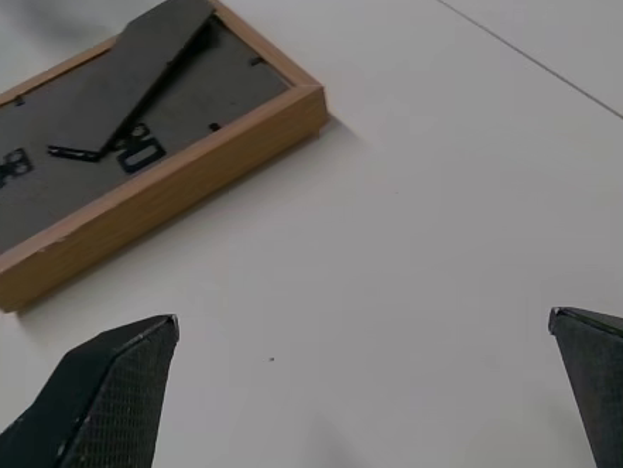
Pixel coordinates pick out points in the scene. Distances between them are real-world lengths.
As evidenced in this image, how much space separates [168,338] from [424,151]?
0.571 feet

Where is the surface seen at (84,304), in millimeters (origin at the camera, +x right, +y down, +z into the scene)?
(-93, 29, 227)

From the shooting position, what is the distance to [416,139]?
0.827 feet

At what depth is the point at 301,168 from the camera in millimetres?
253

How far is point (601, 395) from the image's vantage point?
8.6cm

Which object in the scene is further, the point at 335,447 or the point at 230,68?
the point at 230,68

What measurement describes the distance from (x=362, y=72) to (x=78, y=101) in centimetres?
13.8

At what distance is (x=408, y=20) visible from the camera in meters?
0.304

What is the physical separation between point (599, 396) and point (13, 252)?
0.213 m

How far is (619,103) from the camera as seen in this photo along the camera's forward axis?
0.245 meters

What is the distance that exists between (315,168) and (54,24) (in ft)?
0.728

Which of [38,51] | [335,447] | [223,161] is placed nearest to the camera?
[335,447]

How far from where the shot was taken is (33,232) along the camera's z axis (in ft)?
0.746

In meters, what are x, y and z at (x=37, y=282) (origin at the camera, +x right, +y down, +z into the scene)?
(-0.113, 0.020, 0.227)

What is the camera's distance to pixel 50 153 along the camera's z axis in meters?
0.252

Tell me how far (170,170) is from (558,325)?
170 millimetres

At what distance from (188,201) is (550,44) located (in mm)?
188

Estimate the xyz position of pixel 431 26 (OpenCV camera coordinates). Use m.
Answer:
(0.063, -0.108, 0.298)

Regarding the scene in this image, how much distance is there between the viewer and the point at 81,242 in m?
0.228

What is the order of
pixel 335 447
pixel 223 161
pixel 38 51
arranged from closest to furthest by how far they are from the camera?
pixel 335 447 → pixel 223 161 → pixel 38 51

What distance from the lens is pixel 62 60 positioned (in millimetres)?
338

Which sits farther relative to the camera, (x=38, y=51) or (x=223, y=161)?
(x=38, y=51)

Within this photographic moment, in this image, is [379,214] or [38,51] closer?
[379,214]
